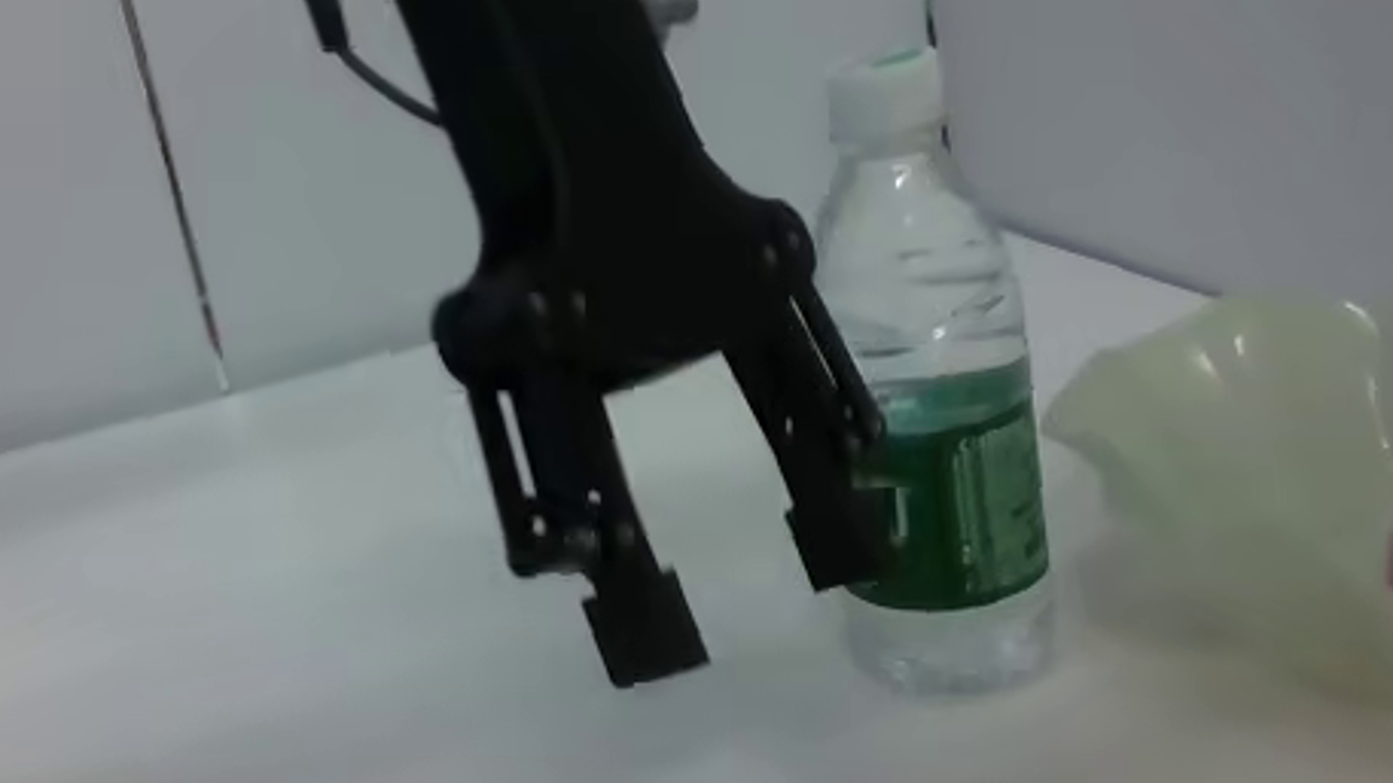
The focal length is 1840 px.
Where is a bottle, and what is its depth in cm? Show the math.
Position in the image: (919, 281)
Endpoints: (896, 58), (957, 692)
Span in the image = sqrt((957 - 896)**2 + (692 - 58)**2) = 637 px
True span ~ 17.9 cm
Depth = focal length * true span / span in the image = 1840 * 17.9 / 637 = 51.7 cm
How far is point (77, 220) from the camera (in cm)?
88.6
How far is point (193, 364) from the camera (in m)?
0.920
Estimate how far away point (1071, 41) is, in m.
0.867
